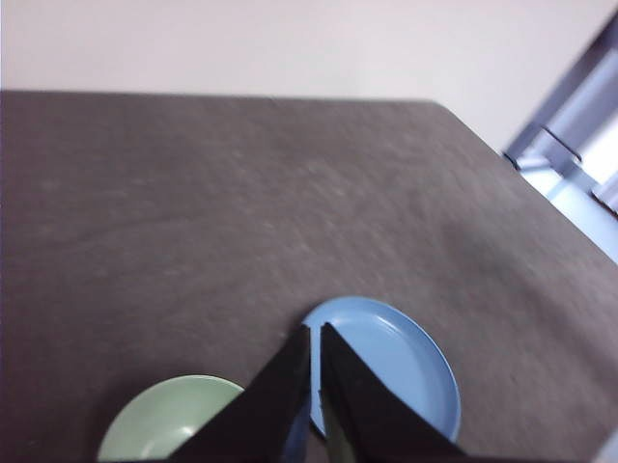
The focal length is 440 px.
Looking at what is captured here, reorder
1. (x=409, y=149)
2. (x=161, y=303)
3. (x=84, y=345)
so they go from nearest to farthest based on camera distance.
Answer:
(x=84, y=345)
(x=161, y=303)
(x=409, y=149)

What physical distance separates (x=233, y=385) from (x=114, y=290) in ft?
0.575

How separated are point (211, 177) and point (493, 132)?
1.128m

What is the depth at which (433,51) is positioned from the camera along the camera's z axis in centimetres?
103.9

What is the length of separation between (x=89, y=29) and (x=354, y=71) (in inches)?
21.01

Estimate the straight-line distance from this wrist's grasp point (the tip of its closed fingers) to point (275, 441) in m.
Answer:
0.050

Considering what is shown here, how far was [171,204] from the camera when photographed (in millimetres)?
583

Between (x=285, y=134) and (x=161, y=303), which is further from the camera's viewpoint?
(x=285, y=134)

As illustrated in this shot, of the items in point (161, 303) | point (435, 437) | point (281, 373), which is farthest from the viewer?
point (161, 303)

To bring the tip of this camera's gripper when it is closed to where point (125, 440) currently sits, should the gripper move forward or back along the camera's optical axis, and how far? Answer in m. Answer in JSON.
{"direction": "forward", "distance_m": 0.220}

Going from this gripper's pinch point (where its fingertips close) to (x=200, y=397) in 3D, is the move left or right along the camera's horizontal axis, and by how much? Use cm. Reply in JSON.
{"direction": "left", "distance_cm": 10.2}

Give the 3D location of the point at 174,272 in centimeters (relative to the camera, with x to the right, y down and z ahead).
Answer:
(-16.5, 4.7, 51.0)

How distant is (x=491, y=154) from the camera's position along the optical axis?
1.089 m

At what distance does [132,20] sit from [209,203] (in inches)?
11.31

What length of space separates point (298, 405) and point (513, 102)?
1.503m

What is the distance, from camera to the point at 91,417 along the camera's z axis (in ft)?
1.242

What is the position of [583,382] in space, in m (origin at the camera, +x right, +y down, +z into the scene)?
(0.387, 0.218, 0.637)

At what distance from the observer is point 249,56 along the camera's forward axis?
0.782 m

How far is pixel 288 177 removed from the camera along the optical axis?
0.721 metres

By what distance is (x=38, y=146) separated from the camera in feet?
1.865

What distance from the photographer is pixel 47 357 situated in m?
0.398

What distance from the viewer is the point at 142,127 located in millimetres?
671

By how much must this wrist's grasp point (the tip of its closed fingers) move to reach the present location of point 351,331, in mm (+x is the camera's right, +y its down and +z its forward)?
(42, 92, 415)

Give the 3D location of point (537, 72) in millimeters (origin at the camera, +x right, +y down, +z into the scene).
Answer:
(668, -483, 1334)

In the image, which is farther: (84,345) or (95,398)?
(84,345)

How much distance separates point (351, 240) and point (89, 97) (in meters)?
0.458

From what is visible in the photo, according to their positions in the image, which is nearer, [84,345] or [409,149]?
[84,345]
